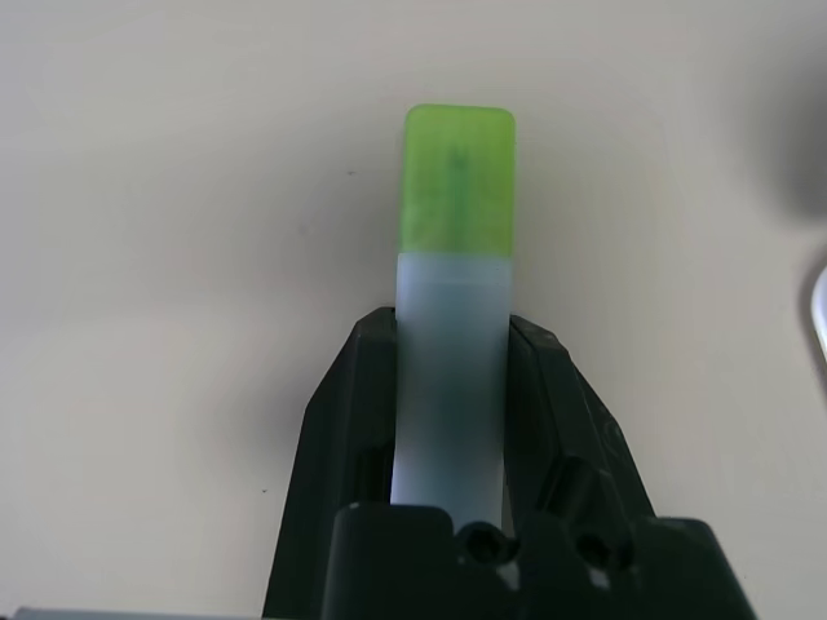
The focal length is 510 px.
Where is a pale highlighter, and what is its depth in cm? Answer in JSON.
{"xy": [452, 324], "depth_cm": 10.6}
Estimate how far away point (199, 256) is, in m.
0.123
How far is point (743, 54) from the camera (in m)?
0.120
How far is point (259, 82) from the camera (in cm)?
12.7
